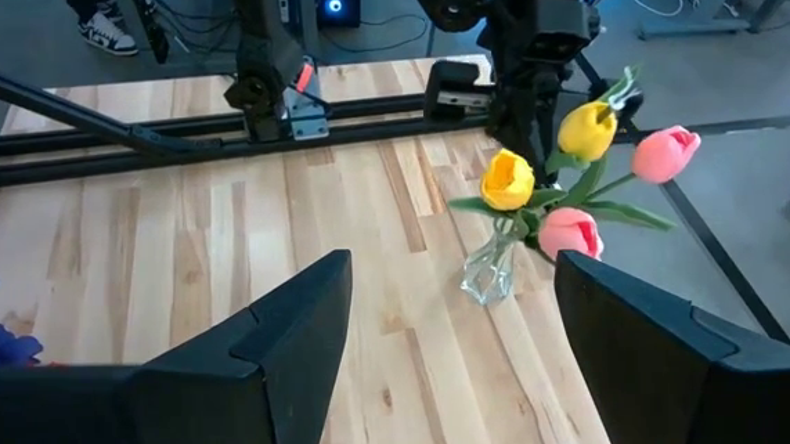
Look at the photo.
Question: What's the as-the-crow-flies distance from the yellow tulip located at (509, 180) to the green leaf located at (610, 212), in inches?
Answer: 4.5 in

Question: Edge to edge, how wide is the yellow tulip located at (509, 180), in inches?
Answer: 1.3 in

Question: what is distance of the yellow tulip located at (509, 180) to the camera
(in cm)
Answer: 28.2 cm

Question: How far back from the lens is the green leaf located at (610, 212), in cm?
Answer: 34.7 cm

